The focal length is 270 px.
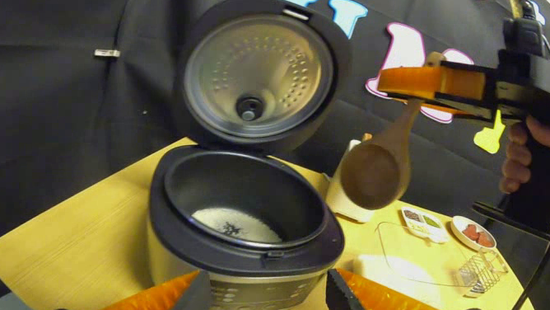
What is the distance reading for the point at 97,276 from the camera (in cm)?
24.8

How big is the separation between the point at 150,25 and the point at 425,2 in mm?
977

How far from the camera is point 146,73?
78.5cm

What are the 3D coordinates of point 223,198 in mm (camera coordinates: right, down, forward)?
(-81, 78, 407)

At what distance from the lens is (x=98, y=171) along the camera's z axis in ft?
2.743

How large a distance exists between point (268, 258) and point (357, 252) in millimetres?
350

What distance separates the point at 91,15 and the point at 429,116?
3.906ft

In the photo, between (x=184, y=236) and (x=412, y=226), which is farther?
(x=412, y=226)

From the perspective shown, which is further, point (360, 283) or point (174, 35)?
point (174, 35)

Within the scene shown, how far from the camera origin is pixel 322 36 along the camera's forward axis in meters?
0.299

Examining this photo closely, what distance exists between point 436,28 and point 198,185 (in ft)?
3.091

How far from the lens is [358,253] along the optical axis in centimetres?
49.6

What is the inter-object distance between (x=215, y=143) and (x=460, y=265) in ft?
2.302

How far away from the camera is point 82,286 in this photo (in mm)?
221

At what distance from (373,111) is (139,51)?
833mm

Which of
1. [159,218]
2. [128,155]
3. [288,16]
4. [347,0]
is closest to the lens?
[159,218]

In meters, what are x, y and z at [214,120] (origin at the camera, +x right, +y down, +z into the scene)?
(-0.088, -0.057, 0.373)

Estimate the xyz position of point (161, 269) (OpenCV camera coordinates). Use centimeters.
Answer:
(-10.9, 12.5, 21.6)

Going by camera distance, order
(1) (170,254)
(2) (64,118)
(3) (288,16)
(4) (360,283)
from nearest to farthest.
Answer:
(4) (360,283), (1) (170,254), (3) (288,16), (2) (64,118)

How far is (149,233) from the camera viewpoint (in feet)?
0.739

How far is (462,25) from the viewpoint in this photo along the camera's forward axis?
67.2 centimetres

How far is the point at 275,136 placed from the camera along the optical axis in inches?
16.16
